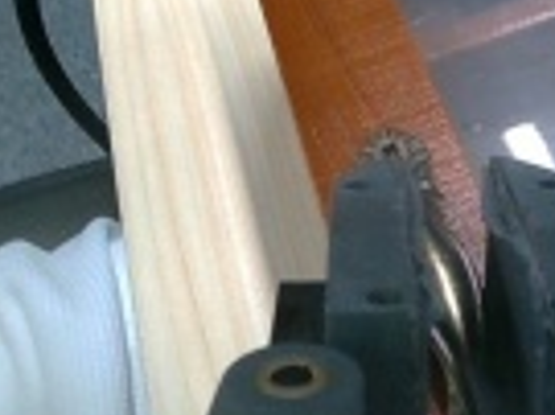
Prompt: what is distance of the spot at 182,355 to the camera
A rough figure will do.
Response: 0.21 meters.

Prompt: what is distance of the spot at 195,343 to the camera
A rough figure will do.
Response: 0.21 meters.

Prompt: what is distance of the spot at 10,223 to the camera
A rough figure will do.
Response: 0.43 meters.

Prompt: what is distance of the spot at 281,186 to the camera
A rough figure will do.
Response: 0.23 meters.

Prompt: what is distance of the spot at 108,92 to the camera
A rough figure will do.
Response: 0.26 meters.

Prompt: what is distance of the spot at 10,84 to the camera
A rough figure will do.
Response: 1.36 meters.

